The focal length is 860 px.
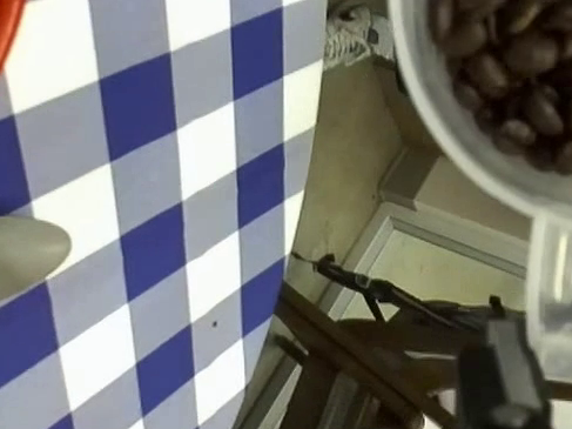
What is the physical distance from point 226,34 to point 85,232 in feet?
0.391

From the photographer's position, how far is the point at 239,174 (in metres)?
0.482

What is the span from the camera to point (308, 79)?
506 millimetres

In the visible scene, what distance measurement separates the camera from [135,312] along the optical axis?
44.8cm

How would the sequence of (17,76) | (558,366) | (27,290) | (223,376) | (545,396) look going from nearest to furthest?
(545,396)
(558,366)
(17,76)
(27,290)
(223,376)

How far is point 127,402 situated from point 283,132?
0.171m

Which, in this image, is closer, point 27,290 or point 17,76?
point 17,76

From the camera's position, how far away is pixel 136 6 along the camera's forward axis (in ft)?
1.286

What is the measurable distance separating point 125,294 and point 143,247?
0.081 ft

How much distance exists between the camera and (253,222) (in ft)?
1.657

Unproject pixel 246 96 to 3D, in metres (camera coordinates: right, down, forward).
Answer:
(-0.020, -0.061, 0.466)

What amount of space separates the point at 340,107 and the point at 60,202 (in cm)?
159.4

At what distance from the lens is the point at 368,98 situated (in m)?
2.045

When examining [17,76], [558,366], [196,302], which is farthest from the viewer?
[196,302]

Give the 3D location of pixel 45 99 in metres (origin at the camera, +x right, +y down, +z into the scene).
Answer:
(-0.094, -0.045, 0.368)

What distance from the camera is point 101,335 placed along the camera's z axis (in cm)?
43.2

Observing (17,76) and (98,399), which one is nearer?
(17,76)

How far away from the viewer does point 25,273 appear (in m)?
0.364

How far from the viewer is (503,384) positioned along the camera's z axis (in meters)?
0.136

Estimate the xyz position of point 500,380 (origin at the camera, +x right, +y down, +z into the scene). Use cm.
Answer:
(3.6, 2.7, 13.9)

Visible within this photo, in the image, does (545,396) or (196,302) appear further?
(196,302)

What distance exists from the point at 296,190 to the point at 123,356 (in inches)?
5.84

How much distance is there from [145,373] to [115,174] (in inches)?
4.56
